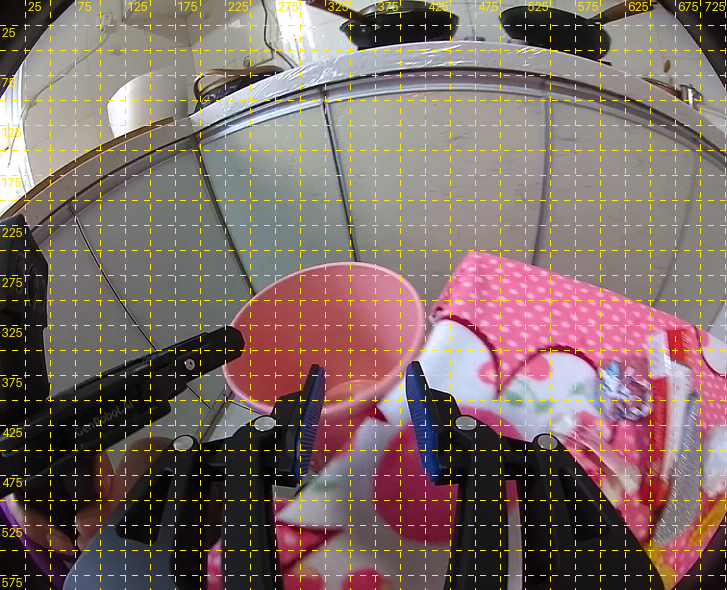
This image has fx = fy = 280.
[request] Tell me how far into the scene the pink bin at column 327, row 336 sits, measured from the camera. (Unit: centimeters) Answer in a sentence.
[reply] In this image, the depth of the pink bin at column 327, row 336 is roughly 42 cm.
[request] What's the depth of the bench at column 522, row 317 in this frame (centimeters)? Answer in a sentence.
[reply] Measured from the camera, the bench at column 522, row 317 is 25 cm away.
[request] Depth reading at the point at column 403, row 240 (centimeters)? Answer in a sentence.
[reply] The estimated depth of the point at column 403, row 240 from the camera is 57 cm.
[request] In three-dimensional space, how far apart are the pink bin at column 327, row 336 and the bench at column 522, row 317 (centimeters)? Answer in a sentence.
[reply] Measured point to point, the pink bin at column 327, row 336 and the bench at column 522, row 317 are 28 cm apart.
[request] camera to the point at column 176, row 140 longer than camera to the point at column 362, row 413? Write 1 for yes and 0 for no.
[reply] 1
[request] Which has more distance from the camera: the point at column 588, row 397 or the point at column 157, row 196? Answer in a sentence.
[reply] Of the two, the point at column 157, row 196 and the point at column 588, row 397, the farther is the point at column 157, row 196.
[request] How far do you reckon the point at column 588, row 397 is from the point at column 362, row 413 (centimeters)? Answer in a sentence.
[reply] Measured in 3D, the distance from the point at column 588, row 397 to the point at column 362, row 413 is 19 cm.
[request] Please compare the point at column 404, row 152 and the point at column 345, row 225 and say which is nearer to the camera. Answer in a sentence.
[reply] Of the point at column 404, row 152 and the point at column 345, row 225, the one in front from the camera's view is the point at column 404, row 152.
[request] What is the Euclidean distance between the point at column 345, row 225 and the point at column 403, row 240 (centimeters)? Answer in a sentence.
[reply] Taking depth into account, the point at column 345, row 225 and the point at column 403, row 240 are 13 cm apart.
